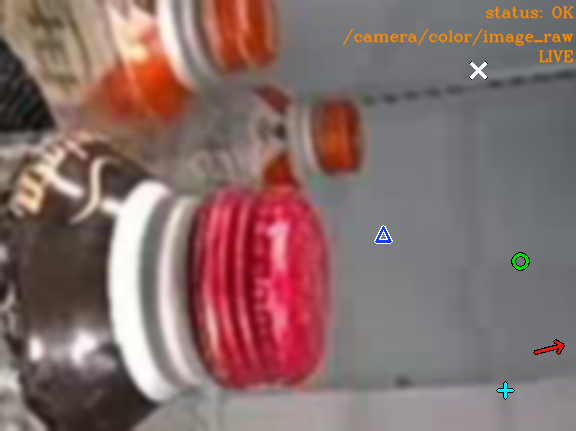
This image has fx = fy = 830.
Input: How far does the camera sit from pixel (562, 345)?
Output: about 50.0 cm
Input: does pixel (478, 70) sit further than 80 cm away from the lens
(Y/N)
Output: N
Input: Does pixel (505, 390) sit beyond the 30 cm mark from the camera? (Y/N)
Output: Y
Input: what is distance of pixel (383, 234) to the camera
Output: about 55.4 cm
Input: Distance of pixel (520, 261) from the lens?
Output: about 52.1 cm
